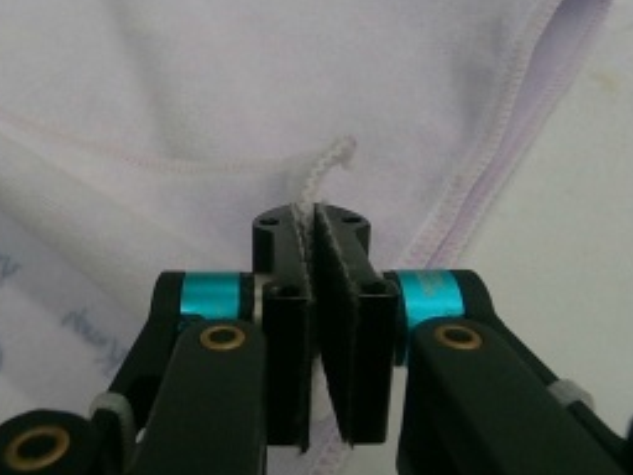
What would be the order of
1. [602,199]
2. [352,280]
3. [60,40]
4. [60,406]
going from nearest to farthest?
[352,280] → [60,406] → [602,199] → [60,40]

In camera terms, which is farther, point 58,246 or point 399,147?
point 399,147

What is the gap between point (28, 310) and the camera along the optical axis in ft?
0.512

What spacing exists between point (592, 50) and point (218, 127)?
136mm

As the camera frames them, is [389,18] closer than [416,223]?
No

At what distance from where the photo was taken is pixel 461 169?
6.79 inches

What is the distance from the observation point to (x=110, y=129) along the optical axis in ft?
0.654

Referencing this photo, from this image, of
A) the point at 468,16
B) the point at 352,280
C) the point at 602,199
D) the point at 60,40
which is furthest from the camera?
the point at 60,40

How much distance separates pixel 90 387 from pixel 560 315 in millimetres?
124

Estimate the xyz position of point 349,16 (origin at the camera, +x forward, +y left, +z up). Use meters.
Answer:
(0.217, -0.013, 0.089)

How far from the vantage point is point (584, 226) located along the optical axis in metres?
0.160

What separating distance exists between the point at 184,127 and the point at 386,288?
0.135 metres

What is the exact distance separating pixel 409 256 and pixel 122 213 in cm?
7.8

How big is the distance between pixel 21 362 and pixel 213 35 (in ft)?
0.485

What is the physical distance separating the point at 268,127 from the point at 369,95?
3.7 centimetres

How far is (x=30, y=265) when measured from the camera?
0.166 m

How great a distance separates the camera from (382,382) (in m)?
0.080

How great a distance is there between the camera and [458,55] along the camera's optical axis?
0.194 metres

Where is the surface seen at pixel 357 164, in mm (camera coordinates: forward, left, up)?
(175, -12, 23)

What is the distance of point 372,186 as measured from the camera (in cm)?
16.9

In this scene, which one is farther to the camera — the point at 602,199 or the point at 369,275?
the point at 602,199

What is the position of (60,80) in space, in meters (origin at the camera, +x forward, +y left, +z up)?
(0.222, 0.111, 0.069)

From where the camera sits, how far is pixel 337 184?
17.0cm
